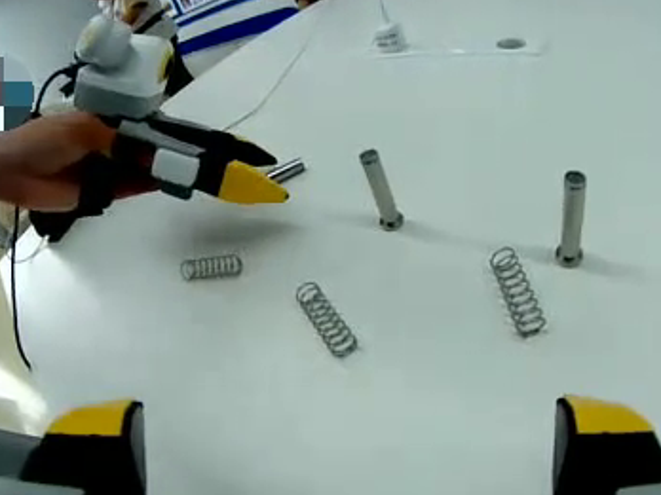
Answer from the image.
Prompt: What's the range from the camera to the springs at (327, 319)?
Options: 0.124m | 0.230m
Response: 0.230m

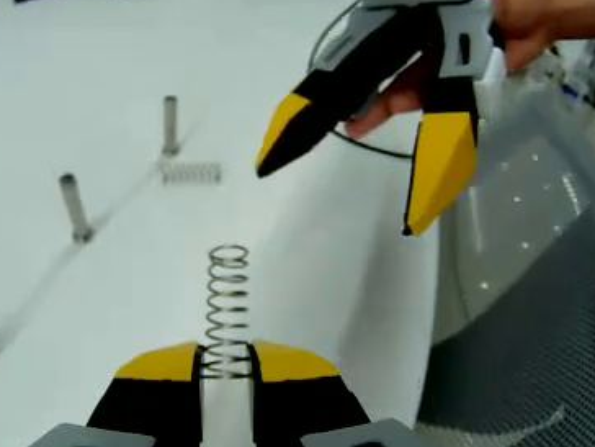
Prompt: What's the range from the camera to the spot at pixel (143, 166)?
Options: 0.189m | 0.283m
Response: 0.283m

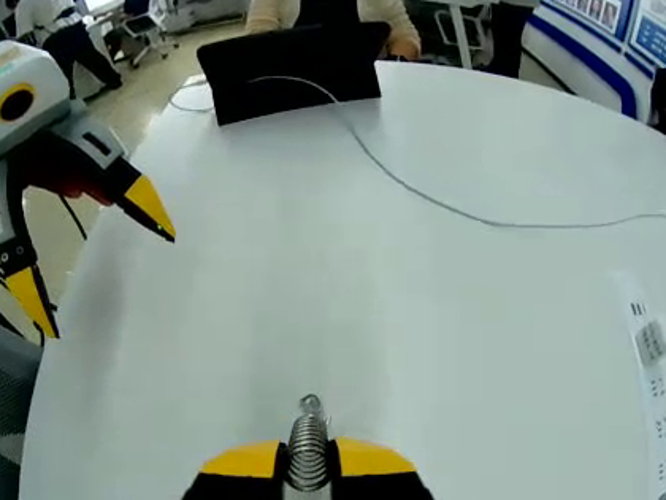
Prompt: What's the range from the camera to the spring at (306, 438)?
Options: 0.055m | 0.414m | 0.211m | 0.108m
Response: 0.108m

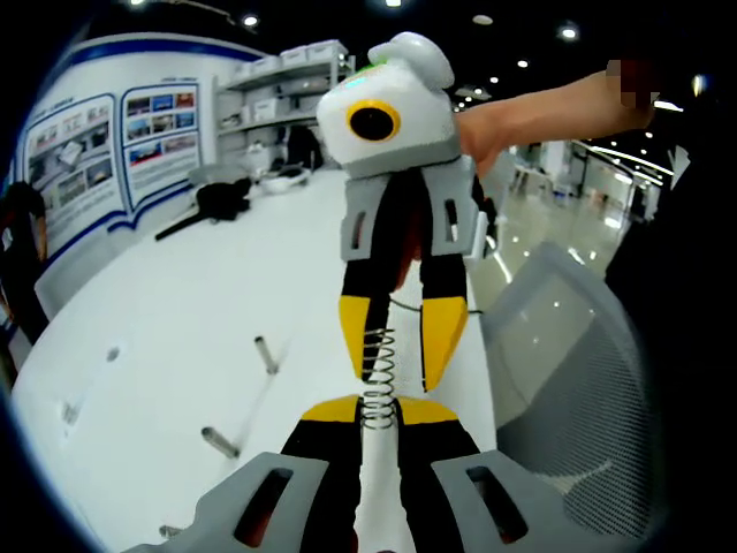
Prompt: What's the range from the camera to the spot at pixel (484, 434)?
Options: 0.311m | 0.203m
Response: 0.203m

